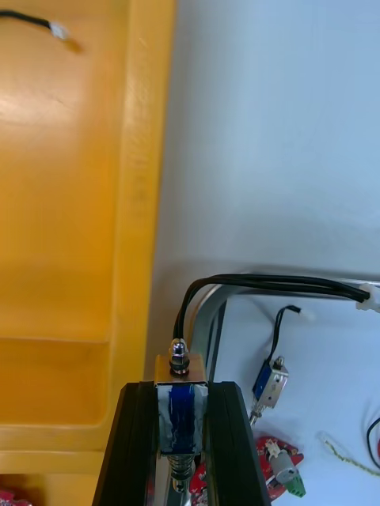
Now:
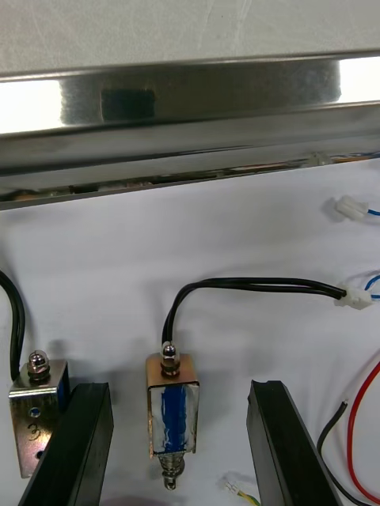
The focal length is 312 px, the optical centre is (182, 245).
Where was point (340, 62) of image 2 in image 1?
out of view
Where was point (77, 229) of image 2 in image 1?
[306, 309]
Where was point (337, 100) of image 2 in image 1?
out of view
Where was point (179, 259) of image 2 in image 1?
[339, 329]
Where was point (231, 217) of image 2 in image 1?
[365, 317]
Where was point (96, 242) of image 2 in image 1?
[311, 315]
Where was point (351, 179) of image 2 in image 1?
out of view
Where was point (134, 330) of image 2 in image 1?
[310, 354]
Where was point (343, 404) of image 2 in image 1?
out of view
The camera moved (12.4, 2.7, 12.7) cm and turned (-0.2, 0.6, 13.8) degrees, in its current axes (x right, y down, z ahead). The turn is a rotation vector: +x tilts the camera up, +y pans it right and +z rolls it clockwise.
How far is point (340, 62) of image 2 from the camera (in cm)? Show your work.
In image 1: out of view, so can't triangulate
Depth by eye ≈ 6.5 cm
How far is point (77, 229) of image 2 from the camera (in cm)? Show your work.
In image 1: (306, 309)
Lens distortion: small
Without the rotation = (306, 309) rotated by (0.2, -0.6, -13.8) degrees = (314, 277)
Disparity in x = 314 − 77 = 237 px
Pixels from centre = 314 − 182 = 132 px
Depth = (focal length × move right − pixels from centre × move ahead) / disparity = (312 × 12.4 − 132 × 12.7) / 237 = (3868.8 − 1676.4) / 237 = 2192.4 / 237 = 9.3 cm
